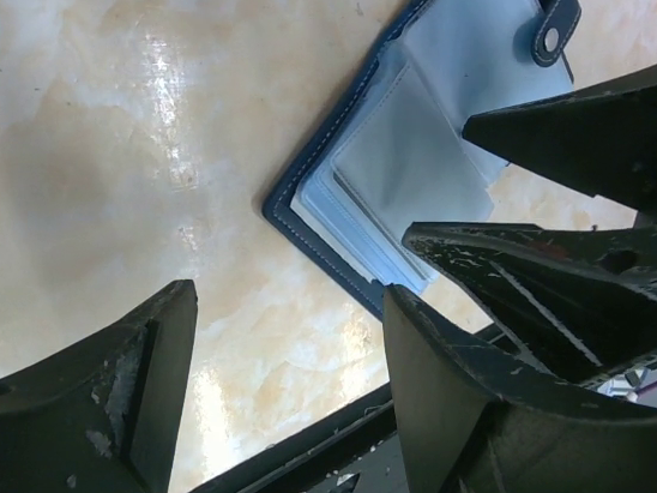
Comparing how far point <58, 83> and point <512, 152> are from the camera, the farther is point <512, 152>.
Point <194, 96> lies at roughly 0.160 m from the camera.
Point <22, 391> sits 0.068 m from the camera.
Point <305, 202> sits 0.188 m from the camera.
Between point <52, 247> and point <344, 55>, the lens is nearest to point <52, 247>.
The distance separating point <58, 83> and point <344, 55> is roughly 0.103 m.
